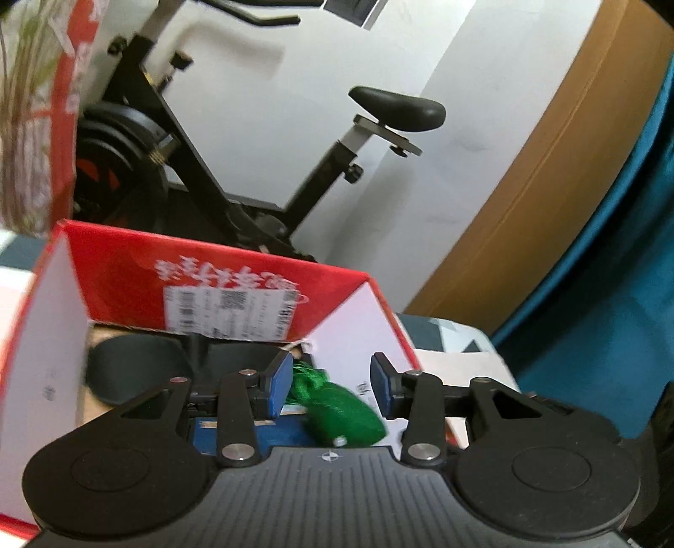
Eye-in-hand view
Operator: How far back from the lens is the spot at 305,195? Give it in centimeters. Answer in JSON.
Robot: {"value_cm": 79.2}
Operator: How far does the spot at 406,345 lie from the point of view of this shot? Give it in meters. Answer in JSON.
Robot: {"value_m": 0.268}
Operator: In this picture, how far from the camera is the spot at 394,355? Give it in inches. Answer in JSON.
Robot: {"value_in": 10.7}
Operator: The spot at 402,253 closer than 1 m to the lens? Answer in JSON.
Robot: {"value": true}
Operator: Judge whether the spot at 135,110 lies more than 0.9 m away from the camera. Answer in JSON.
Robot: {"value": false}
